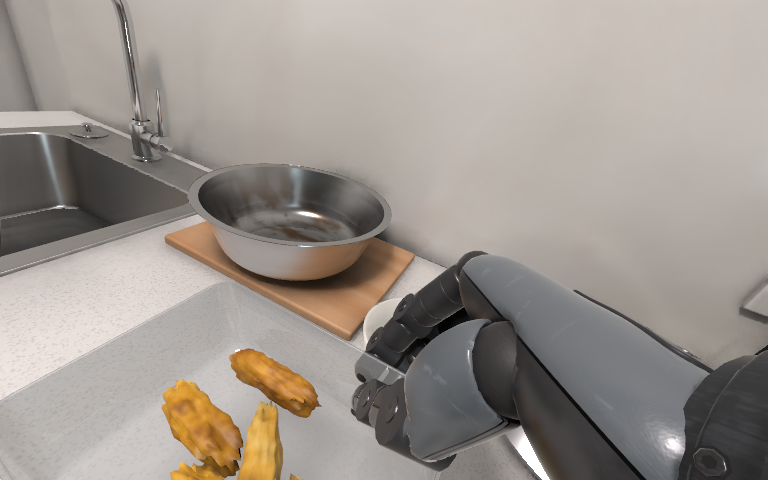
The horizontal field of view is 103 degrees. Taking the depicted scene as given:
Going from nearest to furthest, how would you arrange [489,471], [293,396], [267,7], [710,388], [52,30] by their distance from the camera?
[710,388], [293,396], [489,471], [267,7], [52,30]

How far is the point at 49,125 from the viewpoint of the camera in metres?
0.72

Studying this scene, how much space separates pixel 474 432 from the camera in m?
0.08

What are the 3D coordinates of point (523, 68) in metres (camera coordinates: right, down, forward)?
(0.181, -0.223, 0.398)

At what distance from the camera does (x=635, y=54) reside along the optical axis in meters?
0.35

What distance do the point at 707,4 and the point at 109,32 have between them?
1034 millimetres

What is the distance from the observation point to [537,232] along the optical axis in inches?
18.29

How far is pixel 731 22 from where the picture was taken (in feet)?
1.03

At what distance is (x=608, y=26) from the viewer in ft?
1.15

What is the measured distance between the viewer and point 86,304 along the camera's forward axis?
0.33 metres

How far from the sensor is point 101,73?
0.74 m

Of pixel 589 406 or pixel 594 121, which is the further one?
pixel 594 121

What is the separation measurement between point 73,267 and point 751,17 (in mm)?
784

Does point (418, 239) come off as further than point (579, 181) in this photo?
Yes

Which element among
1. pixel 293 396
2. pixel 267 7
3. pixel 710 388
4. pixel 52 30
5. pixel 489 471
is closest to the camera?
pixel 710 388

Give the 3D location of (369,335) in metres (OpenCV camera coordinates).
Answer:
(-0.016, 0.102, 0.328)

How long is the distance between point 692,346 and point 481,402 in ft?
1.83

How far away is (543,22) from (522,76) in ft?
0.20

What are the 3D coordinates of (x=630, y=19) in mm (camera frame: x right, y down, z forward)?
(275, -246, 342)

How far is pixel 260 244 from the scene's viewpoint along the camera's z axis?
33.3 centimetres

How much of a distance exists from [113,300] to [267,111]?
15.96 inches

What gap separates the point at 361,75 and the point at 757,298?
60.8cm

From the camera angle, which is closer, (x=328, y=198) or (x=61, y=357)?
(x=61, y=357)
